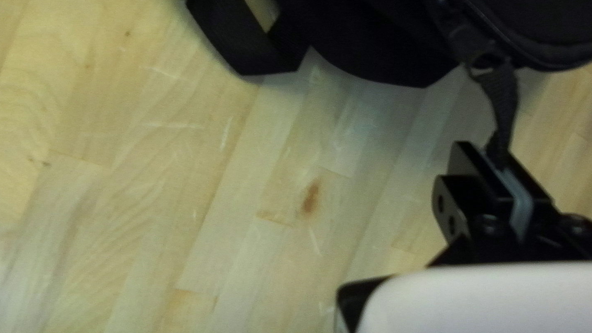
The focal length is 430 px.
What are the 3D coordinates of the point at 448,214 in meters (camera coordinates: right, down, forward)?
(0.052, 0.016, 0.145)

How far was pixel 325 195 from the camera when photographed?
279 mm

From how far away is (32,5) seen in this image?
0.190 meters

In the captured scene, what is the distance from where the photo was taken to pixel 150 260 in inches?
9.45

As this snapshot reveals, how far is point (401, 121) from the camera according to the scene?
11.44 inches

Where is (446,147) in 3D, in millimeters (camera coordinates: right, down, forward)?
(110, -14, 314)

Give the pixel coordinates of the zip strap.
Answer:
(504, 105)

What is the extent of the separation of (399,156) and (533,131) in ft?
0.450

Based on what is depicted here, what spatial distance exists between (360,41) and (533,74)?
0.174 meters

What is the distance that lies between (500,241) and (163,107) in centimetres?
17.2

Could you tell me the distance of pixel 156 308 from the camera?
0.248m

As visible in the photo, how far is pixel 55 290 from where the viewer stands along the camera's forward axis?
22.3cm

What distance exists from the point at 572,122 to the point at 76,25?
0.382m

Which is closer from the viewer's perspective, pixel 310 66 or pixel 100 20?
pixel 100 20

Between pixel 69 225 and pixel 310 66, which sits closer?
pixel 69 225

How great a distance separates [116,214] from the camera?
226 millimetres

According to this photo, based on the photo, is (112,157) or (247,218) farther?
(247,218)

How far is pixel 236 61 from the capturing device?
0.749 ft
